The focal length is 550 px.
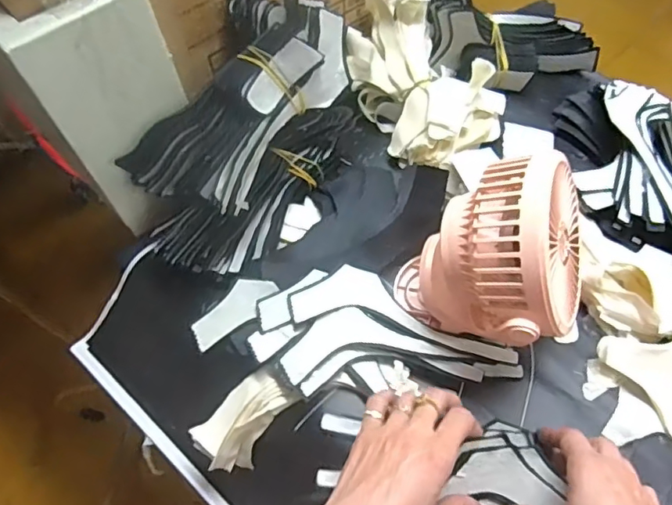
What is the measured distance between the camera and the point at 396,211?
1.600ft

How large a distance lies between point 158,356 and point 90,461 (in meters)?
0.689

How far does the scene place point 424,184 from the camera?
461 mm

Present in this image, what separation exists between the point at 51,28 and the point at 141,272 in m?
0.224

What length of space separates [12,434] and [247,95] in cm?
99.0

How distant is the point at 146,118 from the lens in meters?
0.466

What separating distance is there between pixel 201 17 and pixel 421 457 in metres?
0.383

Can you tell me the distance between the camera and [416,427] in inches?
14.11

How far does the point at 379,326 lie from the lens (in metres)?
0.443

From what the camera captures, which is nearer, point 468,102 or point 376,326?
point 376,326

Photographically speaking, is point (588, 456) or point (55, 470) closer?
point (588, 456)

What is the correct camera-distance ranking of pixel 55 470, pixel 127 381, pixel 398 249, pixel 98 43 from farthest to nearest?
pixel 55 470
pixel 127 381
pixel 398 249
pixel 98 43

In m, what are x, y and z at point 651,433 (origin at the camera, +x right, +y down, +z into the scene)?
(0.246, 0.141, 0.398)

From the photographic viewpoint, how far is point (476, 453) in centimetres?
38.0

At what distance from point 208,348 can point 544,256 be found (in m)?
0.272

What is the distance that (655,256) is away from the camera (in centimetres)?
45.8

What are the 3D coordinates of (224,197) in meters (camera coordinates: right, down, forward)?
(-0.085, -0.042, 0.440)

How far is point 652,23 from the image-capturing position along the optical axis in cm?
190.6

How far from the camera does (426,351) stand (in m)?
0.436

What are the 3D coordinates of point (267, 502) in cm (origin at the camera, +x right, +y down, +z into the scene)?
(-5.9, 21.8, 47.9)

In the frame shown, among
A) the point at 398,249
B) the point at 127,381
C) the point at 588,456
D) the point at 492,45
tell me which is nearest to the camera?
the point at 588,456

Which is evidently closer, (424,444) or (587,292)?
(424,444)

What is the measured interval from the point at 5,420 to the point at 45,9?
3.269 feet
